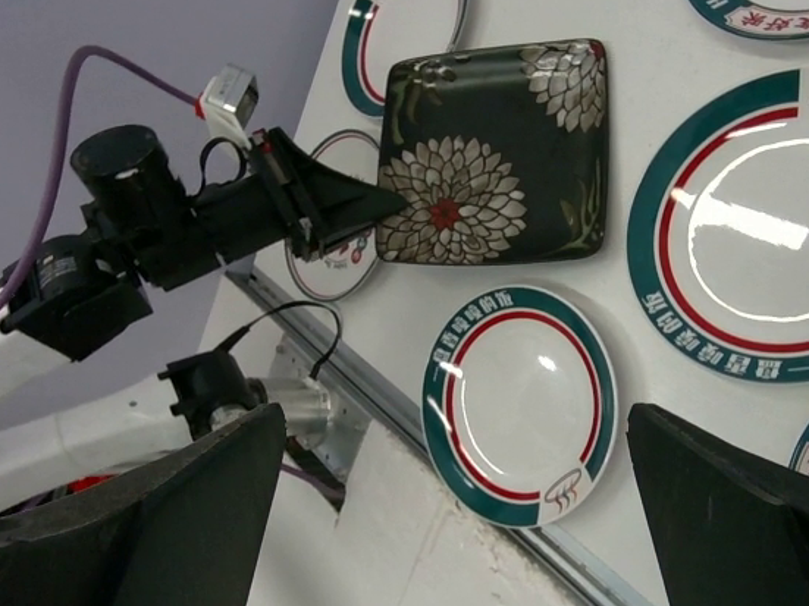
### Would the gripper still be short of the teal-rimmed plate near (752, 5) after advancing 20 inches in the direction it points?
a) No
b) Yes
a

### Would the gripper still be short of the square black flowered plate near (494, 151) after advancing 8 inches in the direction it points?
a) Yes
b) No
a

### Is the gripper currently to the right of the teal-rimmed plate near (752, 5), so that it must move left?
a) No
b) Yes
a

